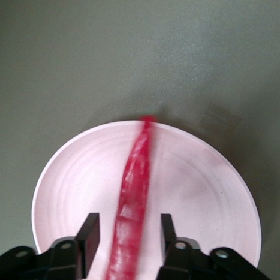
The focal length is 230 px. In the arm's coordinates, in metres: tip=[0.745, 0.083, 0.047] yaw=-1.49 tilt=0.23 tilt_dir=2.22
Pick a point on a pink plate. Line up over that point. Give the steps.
Pink plate: pixel (202, 190)
Going straight down, the gripper lands at: (141, 198)
Error right in the image ≈ 0.052 m
Error up in the image ≈ 0.008 m
Image right, in the arm's axes = (cos(yaw), sin(yaw)) = (cos(-1.49), sin(-1.49)) = (0.081, -0.997)
Image up, in the arm's axes = (-sin(yaw), cos(yaw)) = (0.997, 0.081)
Move = error right * image right + error up * image up = 0.052 * (0.081, -0.997) + 0.008 * (0.997, 0.081) = (0.012, -0.051) m
Goal = tip + move = (0.745, 0.083) + (0.012, -0.051) = (0.757, 0.032) m
Distance to move = sqrt(0.012^2 + (-0.051)^2) = 0.052 m
Already lined up (within 0.02 m)? 0.052 >= 0.02, so no
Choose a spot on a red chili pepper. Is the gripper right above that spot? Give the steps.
Red chili pepper: pixel (137, 178)
Going straight down, the gripper lands at: (141, 198)
Error right in the image ≈ -0.004 m
Error up in the image ≈ 0.018 m
Image right, in the arm's axes = (cos(yaw), sin(yaw)) = (cos(-1.49), sin(-1.49)) = (0.081, -0.997)
Image up, in the arm's axes = (-sin(yaw), cos(yaw)) = (0.997, 0.081)
Move = error right * image right + error up * image up = -0.004 * (0.081, -0.997) + 0.018 * (0.997, 0.081) = (0.018, 0.005) m
Goal = tip + move = (0.745, 0.083) + (0.018, 0.005) = (0.763, 0.088) m
Distance to move = sqrt(0.018^2 + 0.005^2) = 0.019 m
Lined up (within 0.02 m)? 0.019 < 0.02, so yes
